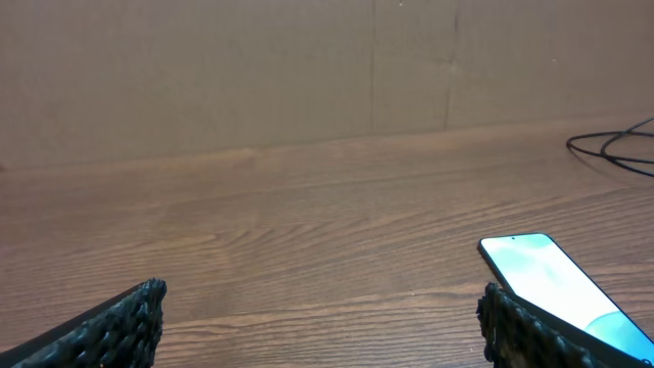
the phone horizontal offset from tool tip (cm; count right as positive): 19.5
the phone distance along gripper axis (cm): 17.0
